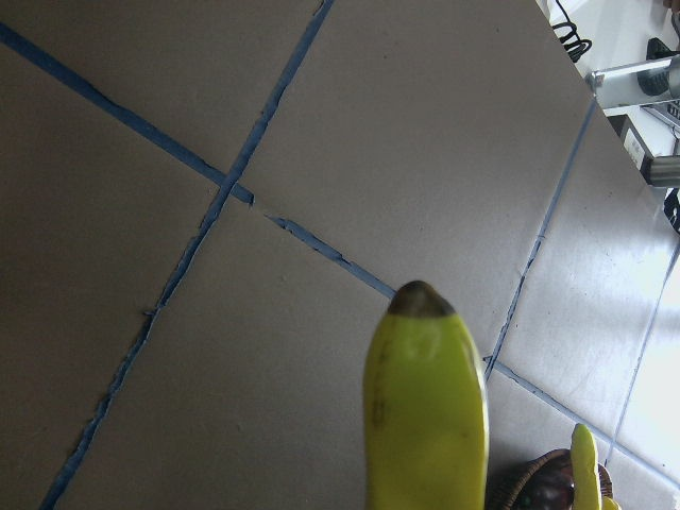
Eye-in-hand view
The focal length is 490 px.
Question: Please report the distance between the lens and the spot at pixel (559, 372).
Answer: around 69.7cm

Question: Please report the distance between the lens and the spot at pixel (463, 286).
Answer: around 55.5cm

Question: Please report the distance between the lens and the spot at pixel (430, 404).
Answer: around 12.1cm

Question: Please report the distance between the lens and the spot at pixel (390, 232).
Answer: around 48.0cm

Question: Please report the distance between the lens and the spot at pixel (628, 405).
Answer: around 84.5cm

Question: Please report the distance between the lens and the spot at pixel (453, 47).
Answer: around 51.0cm

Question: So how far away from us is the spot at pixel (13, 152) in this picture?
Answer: around 29.3cm

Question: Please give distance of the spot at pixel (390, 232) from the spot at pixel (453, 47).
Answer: around 20.6cm

